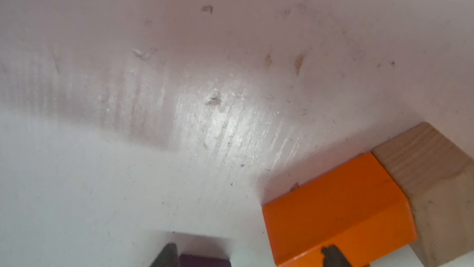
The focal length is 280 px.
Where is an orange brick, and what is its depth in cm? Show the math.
Location: (351, 209)
Opposite edges: (273, 255), (401, 191)
Span in the image = √((401 − 273)² + (255 − 191)²) = 143 px
Actual span ≈ 5.9 cm
Distance from the camera = focal length × actual span / span in the image = 280 × 5.9 / 143 = 11.6 cm
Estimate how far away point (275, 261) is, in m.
0.118
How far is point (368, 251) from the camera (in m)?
0.121
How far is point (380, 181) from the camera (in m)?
0.120
